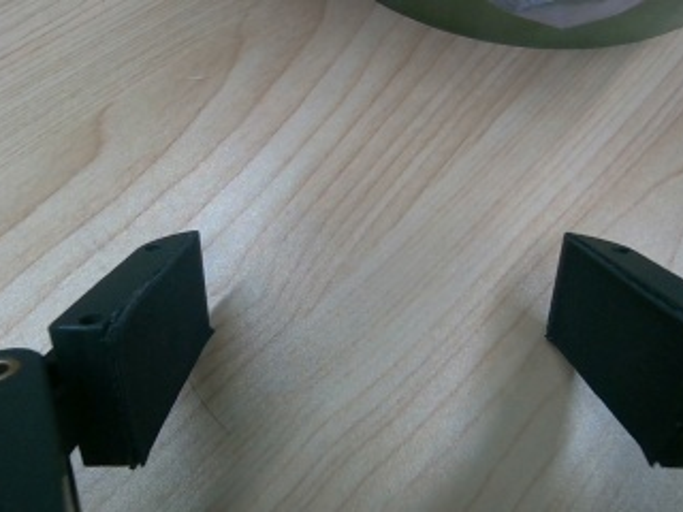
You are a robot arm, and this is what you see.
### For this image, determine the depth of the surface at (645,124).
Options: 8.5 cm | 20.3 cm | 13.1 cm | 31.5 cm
13.1 cm

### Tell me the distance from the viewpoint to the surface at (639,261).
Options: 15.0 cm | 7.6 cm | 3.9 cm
7.6 cm

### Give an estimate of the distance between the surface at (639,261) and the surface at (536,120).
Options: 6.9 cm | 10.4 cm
6.9 cm

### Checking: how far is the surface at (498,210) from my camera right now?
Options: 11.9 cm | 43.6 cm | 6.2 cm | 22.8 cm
11.9 cm

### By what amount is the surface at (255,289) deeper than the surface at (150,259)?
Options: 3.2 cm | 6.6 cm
3.2 cm

